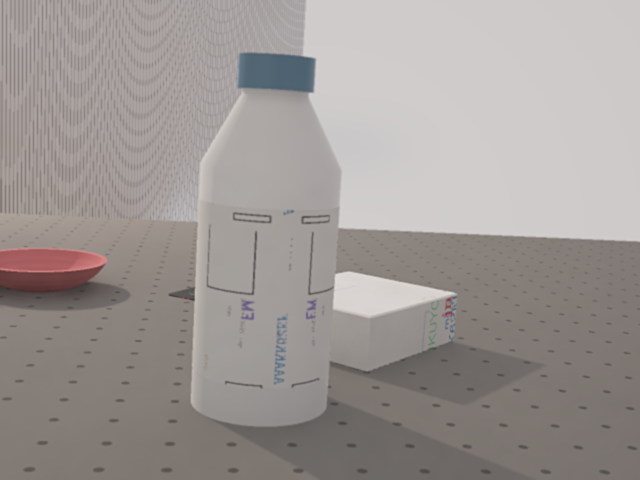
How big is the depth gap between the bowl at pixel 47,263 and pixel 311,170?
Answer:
9.7in
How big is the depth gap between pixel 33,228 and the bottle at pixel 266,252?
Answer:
17.5in
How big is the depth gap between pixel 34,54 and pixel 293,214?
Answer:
152.8in
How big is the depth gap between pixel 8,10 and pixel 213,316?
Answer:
146.7in
